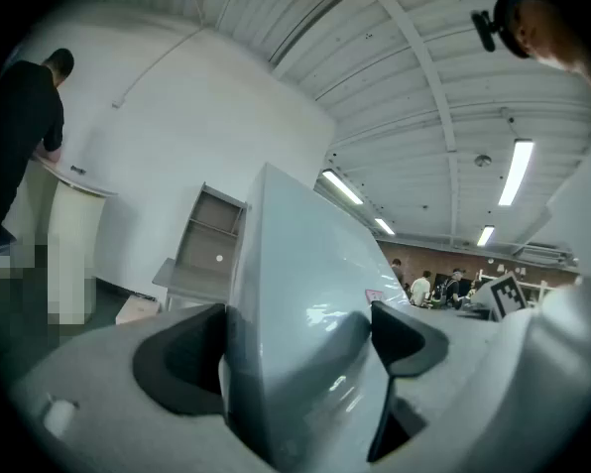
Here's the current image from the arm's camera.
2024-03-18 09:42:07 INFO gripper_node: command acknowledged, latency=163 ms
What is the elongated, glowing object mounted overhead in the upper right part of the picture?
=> Light
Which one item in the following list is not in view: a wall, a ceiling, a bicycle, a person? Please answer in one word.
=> Bicycle
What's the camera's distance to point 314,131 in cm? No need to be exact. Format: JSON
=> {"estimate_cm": 151}
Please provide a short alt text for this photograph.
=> A gripper holds a large, glossy, pale object in a spacious indoor workspace.
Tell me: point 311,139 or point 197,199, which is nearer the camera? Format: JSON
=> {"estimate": "point 197,199"}
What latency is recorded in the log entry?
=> 163 ms
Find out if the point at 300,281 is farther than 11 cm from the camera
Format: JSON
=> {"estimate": false}
